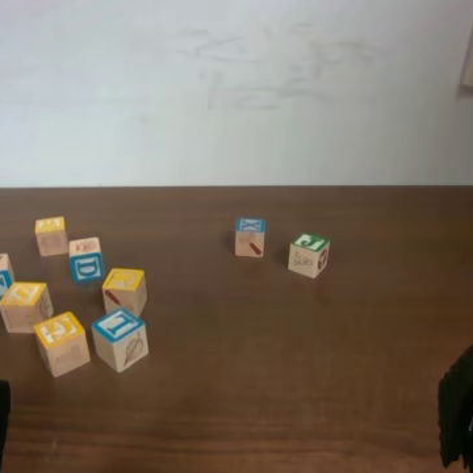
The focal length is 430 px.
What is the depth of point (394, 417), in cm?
28.6
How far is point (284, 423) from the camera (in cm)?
28.3
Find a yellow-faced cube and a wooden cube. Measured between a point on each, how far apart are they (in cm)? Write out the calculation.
Yellow-faced cube: at (63, 340), depth ≈ 31.1 cm
Wooden cube: at (121, 343), depth ≈ 31.3 cm
Gap in the image plane ≈ 4.2 cm
Depth gap = 31.3 − 31.1 = 0.2 cm
Straight-line distance = √(gap in the image plane² + depth gap²) = √(4.2² + 0.2²) = 4.2 cm
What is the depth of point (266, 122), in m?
0.589
